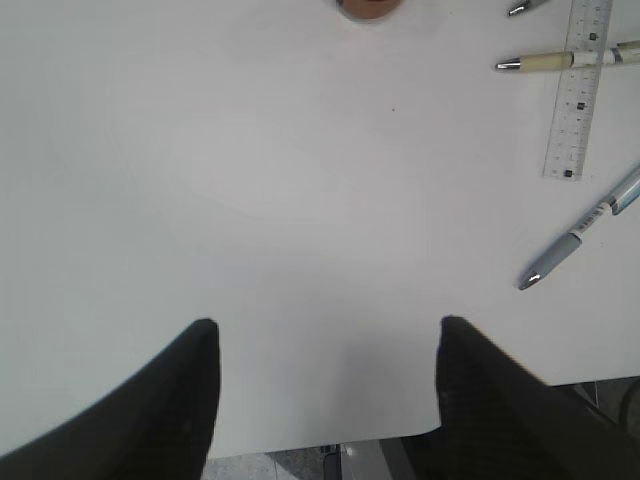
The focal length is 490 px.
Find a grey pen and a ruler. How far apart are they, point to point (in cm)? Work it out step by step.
Grey pen: at (621, 197), depth ~ 36.1 cm
Ruler: at (590, 15), depth ~ 36.7 cm
Gap in the image plane ~ 13.6 cm
Depth gap = 36.7 - 36.1 = 0.6 cm
Total distance = sqrt(gap in the image plane**2 + depth gap**2) = sqrt(13.6**2 + 0.6**2) = 13.6 cm
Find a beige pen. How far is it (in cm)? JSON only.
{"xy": [625, 54], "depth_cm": 36.4}
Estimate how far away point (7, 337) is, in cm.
35.9
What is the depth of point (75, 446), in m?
0.069
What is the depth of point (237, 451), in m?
0.362
